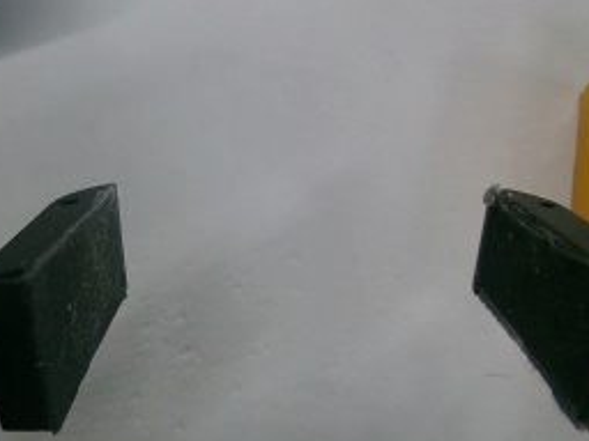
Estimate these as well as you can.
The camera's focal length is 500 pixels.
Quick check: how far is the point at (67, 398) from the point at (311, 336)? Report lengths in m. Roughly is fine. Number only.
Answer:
0.07
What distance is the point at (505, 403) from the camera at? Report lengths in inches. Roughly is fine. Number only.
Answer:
6
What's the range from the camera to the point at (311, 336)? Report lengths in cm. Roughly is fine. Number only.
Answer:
14
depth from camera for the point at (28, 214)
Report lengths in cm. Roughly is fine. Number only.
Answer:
13
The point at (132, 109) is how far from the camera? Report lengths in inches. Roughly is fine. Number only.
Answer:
6
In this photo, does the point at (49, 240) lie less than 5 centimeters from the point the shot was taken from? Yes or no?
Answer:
no
